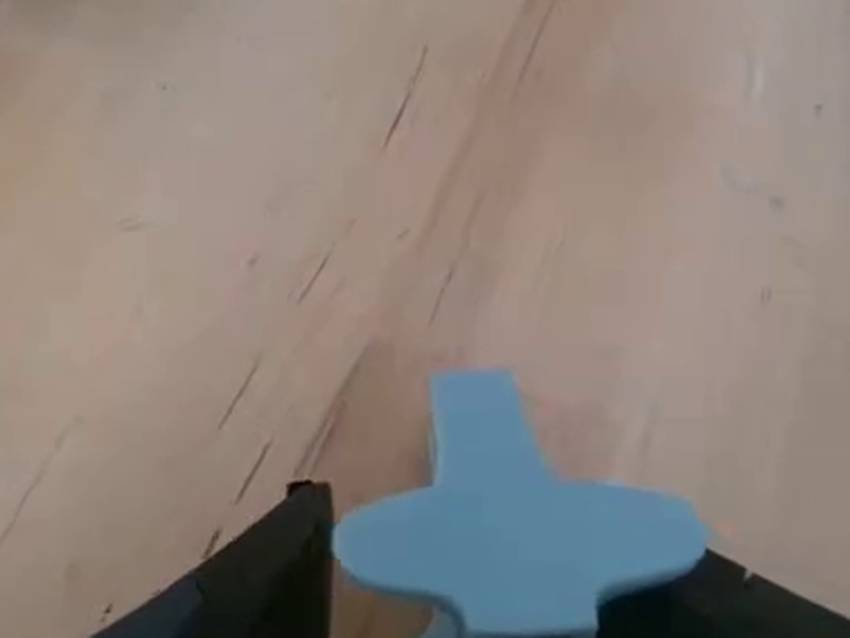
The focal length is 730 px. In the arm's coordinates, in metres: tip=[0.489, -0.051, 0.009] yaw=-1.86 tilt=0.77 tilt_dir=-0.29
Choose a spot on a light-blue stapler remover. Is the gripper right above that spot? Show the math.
Light-blue stapler remover: at (512, 557)
Spot straight below the gripper: (450, 522)
Gap right in the picture ≈ 0.004 m
Gap up in the picture ≈ -0.012 m
Picture right, in the arm's axes = (cos(yaw), sin(yaw)) = (cos(-1.86), sin(-1.86)) = (-0.285, -0.958)
Picture up, in the arm's axes = (-sin(yaw), cos(yaw)) = (0.958, -0.285)
Move = gap right × picture right + gap up × picture up = 0.004 × (-0.285, -0.958) + (-0.012) × (0.958, -0.285) = (-0.013, 0.000) m
New position = tip + move = (0.489, -0.051) + (-0.013, 0.000) = (0.476, -0.051) m
Length of the move = √((-0.013)² + 0.000²) = 0.013 m
Lined up (within 0.02 m)? 0.013 < 0.02, so yes
